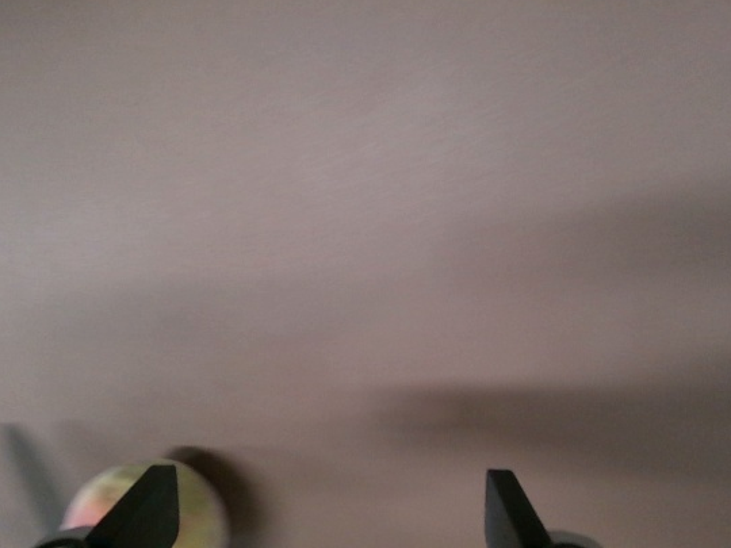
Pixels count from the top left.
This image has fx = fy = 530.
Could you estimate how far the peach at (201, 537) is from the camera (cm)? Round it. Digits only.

23

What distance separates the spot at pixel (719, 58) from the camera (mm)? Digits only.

169

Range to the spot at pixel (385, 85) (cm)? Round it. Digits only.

21

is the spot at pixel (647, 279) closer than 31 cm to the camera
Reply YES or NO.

YES.

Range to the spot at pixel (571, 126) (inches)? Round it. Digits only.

7

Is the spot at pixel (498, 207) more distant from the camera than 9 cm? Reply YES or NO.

YES.

